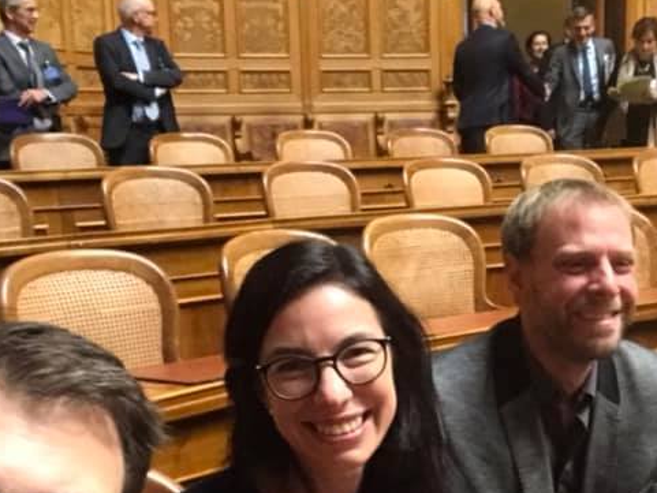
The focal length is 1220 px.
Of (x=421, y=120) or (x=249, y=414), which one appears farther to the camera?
(x=421, y=120)

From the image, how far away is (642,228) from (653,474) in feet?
7.14

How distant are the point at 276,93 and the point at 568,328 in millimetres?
7724

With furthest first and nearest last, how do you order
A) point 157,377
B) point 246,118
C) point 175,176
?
point 246,118 > point 175,176 > point 157,377

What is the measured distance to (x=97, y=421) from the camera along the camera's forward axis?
3.15ft

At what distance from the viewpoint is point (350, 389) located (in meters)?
1.44

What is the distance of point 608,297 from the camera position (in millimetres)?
1900

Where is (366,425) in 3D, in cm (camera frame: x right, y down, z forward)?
(5, 22, 147)

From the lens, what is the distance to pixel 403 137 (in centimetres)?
756

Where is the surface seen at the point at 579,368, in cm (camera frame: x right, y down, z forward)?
(41, 20, 195)

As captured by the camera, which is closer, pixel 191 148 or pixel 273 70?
pixel 191 148

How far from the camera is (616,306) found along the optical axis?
1.90m

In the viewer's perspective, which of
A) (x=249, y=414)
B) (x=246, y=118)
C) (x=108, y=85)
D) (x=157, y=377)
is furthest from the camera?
(x=246, y=118)

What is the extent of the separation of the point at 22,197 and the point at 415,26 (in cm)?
604

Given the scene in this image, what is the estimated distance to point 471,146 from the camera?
820cm

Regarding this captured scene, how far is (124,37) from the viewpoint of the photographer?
6.82 metres

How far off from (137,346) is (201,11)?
6.68m

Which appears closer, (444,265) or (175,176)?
(444,265)

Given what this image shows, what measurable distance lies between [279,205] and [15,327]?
4055 millimetres

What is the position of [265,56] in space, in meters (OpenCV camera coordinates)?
(-0.48, -1.45, 9.46)

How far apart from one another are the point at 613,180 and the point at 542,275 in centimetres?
498

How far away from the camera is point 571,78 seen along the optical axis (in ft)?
27.7

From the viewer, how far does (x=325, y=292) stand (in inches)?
57.9
